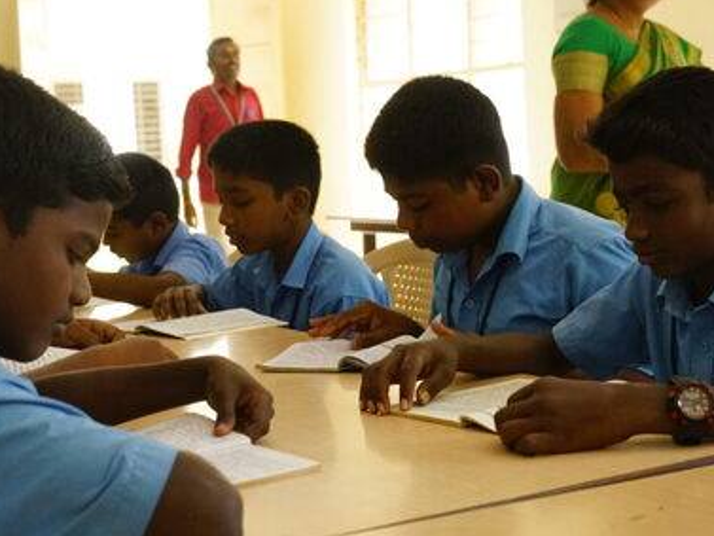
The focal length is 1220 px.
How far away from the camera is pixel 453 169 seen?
2046 mm

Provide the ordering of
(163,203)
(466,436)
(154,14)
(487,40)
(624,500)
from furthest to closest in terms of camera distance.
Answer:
(154,14)
(487,40)
(163,203)
(466,436)
(624,500)

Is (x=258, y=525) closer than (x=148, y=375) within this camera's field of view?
Yes

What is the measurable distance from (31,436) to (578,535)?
1.46 ft

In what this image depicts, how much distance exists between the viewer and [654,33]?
2.68 m

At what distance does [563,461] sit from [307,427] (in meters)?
0.38

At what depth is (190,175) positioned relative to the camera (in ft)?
23.5

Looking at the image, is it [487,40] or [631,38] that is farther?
[487,40]

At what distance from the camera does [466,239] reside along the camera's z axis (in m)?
2.09

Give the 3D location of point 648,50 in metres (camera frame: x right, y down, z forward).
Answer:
(0.64, -0.48, 2.64)

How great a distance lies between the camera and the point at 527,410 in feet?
4.26

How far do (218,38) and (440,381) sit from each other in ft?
19.2

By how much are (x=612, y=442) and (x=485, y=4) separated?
529 cm

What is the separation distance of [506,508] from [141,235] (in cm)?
247

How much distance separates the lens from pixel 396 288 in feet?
9.54

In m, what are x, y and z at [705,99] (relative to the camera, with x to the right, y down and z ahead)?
(0.45, -0.22, 1.56)

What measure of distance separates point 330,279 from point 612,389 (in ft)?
4.43

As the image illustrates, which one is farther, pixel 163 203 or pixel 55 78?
pixel 55 78

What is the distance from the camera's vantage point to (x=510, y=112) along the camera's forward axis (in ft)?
20.3

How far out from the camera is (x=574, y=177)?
2.63 meters

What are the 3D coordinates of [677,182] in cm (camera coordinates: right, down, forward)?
(41, -11, 153)

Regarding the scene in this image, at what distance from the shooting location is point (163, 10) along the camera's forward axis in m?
7.68

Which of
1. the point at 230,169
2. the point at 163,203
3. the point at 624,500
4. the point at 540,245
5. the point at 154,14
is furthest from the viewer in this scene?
the point at 154,14
